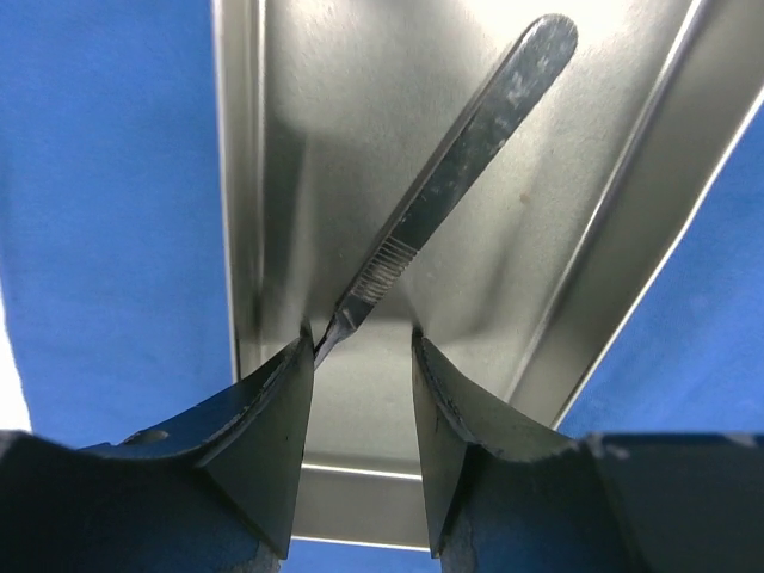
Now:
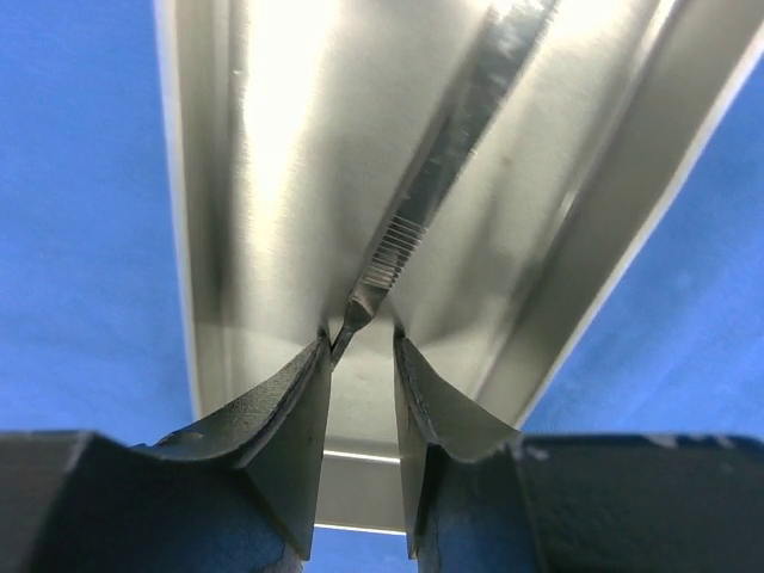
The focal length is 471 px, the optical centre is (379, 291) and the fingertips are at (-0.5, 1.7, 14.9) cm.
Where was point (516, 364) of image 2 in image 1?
[552, 366]
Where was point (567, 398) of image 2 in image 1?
[590, 415]
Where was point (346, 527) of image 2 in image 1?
[355, 541]
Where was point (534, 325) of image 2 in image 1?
[568, 327]
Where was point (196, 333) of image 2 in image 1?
[236, 343]
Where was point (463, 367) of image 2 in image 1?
[492, 368]
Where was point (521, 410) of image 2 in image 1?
[557, 416]
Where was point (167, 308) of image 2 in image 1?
[215, 316]
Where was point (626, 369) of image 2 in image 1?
[647, 387]
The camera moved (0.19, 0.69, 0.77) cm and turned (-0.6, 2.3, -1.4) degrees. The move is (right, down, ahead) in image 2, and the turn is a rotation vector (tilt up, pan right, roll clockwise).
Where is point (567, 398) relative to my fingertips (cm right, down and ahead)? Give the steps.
Same point in image 1: (590, 415)
Lens distortion: small
With the camera's turn undone = (590, 415) rotated by (0.6, -2.3, 1.4) degrees = (564, 412)
Shift in y = 412 - 398 = 14 px
Pixels from centre = 412 - 291 = 121 px
Depth = (focal length × move down - pixels from centre × move ahead) / shift = (471 × 0.69 - 121 × 0.77) / 14 = (324.99 - 93.17) / 14 = 231.82 / 14 = 16.6 cm
Right of the camera = (x - centre x) × depth / focal length = (567 - 379) × 16.6 / 471 = 6.6 cm
Down from the camera = (y - centre y) × depth / focal length = (398 - 291) × 16.6 / 471 = 3.8 cm
Offset = (right, down, depth) - fingertips = (6.6, 3.8, 16.6) - (-0.5, 1.7, 14.9) = (7.1, 2.1, 1.7) cm
Between the fingers? no
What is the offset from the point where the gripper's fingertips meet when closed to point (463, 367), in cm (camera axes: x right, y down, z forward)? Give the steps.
Same point in image 1: (492, 368)
Lens distortion: small
With the camera's turn undone = (492, 368) rotated by (0.6, -2.3, 1.4) degrees = (470, 365)
Shift in x = 470 - 463 = 7 px, too small to triangulate
Estimated depth ≈ 15.5 cm
Right of the camera = (x - centre x) × depth / focal length = (463 - 379) × 15.5 / 471 = 2.8 cm
Down from the camera = (y - centre y) × depth / focal length = (367 - 291) × 15.5 / 471 = 2.5 cm
Offset = (right, down, depth) - fingertips = (2.8, 2.5, 15.5) - (-0.5, 1.7, 14.9) = (3.3, 0.8, 0.6) cm
Between the fingers? maybe
